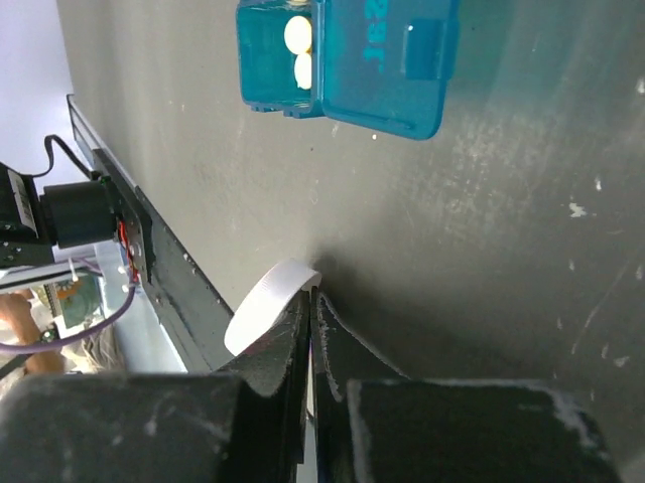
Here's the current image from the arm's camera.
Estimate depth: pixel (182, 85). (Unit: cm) 21.7 centimetres
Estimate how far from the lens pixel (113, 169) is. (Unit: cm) 41.6 centimetres
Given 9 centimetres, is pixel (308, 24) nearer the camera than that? no
